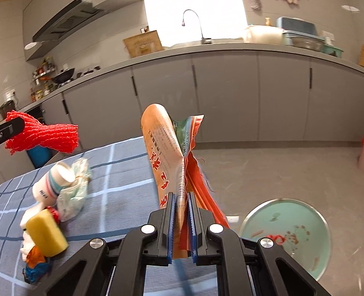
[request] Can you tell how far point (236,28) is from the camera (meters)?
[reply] 1.202
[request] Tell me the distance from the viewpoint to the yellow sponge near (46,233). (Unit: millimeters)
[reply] 159
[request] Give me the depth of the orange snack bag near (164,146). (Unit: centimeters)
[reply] 15.8
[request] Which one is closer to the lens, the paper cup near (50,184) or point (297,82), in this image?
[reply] paper cup near (50,184)
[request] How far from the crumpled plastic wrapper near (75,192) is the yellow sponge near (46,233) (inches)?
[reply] 4.3
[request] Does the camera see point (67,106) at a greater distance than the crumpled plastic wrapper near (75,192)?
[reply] Yes
